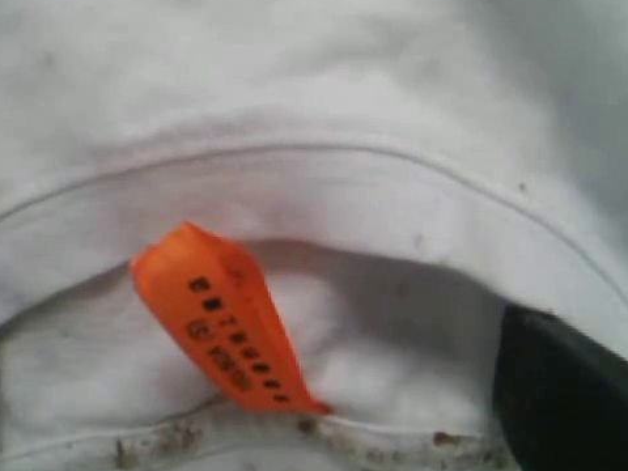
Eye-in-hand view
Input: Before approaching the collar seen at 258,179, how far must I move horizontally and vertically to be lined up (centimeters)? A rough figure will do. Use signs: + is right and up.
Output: 0, 3
